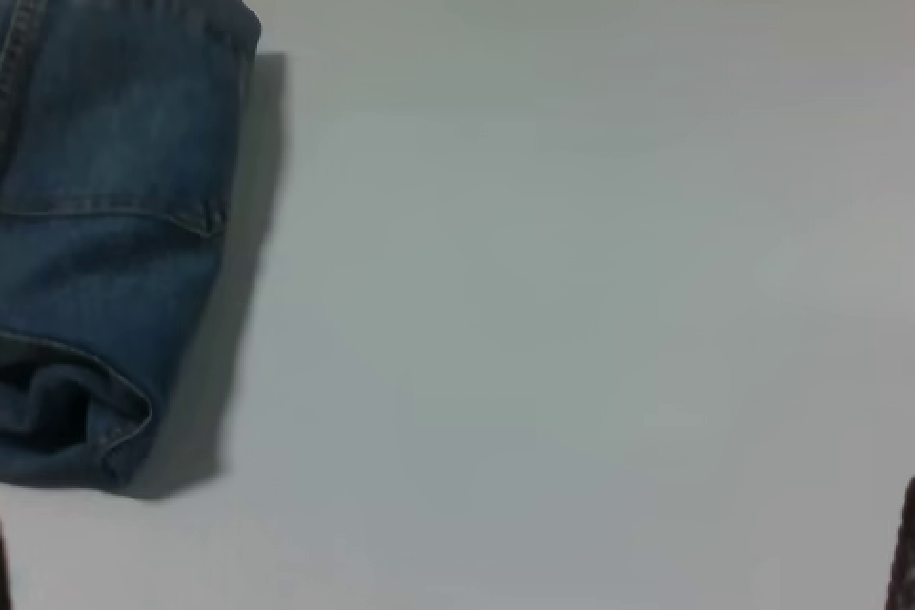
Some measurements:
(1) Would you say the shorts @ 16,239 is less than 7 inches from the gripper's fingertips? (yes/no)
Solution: No.
